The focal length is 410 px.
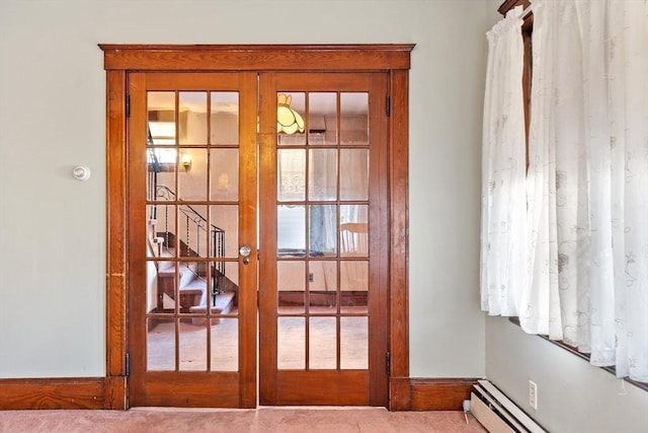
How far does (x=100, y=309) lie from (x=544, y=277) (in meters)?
2.50

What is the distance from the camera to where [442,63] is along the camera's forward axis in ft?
8.38

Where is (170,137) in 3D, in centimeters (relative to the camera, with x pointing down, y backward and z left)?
(-50, -258, 97)

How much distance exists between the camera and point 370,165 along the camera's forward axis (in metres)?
2.57

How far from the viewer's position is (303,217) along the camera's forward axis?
2584mm

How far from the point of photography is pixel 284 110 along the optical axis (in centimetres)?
258

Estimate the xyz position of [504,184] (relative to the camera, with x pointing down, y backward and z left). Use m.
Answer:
(-0.17, -2.08, -0.93)

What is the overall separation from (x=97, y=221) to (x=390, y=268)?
186 centimetres

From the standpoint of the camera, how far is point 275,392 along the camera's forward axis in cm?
256

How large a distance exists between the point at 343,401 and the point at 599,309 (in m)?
1.66

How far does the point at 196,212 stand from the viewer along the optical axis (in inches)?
102

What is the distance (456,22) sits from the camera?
2.55 m

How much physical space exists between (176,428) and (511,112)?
2507mm

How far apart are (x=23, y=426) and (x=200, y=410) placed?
98 centimetres

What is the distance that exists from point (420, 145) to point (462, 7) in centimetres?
90

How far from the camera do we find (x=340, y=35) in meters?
2.55

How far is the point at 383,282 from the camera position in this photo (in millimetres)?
2584

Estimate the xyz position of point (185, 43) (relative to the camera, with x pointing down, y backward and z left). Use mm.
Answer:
(-1086, -2545, 867)
